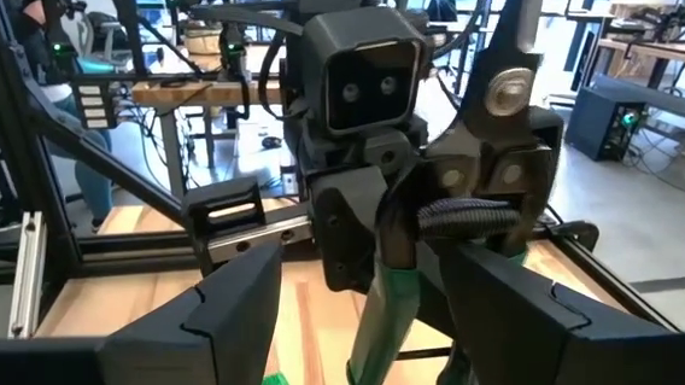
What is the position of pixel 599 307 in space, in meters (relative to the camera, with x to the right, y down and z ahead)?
(0.044, 0.020, 0.068)

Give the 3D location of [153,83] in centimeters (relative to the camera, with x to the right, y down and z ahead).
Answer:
(-68.5, -39.4, 139.2)

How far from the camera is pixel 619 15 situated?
11.881ft

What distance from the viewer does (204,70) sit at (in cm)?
148.2

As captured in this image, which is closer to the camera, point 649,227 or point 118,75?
point 118,75

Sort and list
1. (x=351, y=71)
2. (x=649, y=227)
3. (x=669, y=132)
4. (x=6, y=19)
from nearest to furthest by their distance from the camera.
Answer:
(x=351, y=71) → (x=6, y=19) → (x=649, y=227) → (x=669, y=132)

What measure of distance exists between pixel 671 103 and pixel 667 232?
3.595 feet

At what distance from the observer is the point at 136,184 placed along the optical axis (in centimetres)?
46.8

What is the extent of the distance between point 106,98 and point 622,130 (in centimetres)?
336.2

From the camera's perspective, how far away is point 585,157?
3.136 meters

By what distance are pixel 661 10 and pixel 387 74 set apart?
4.600m

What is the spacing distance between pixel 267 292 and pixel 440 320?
72mm

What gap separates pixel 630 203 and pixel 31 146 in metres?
3.029

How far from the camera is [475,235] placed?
105 mm

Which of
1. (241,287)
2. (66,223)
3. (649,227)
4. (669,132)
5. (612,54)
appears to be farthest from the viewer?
(612,54)

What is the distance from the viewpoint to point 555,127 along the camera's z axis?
18.3cm

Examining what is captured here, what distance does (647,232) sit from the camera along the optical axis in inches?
88.17

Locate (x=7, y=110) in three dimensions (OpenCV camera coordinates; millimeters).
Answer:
(-353, -86, 398)

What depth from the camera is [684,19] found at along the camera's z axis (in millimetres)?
3198

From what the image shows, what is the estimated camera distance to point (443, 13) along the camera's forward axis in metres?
4.347

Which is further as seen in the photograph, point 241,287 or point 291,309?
point 291,309

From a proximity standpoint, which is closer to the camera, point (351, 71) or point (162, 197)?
point (351, 71)

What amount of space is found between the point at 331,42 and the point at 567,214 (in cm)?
260.1
